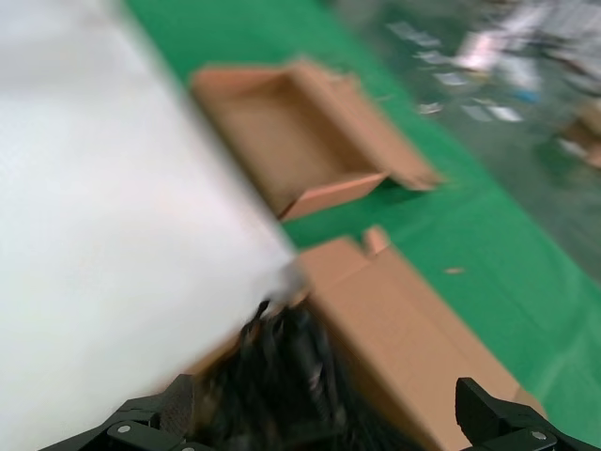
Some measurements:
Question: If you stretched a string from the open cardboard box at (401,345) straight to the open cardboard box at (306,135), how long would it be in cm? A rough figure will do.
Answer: 36

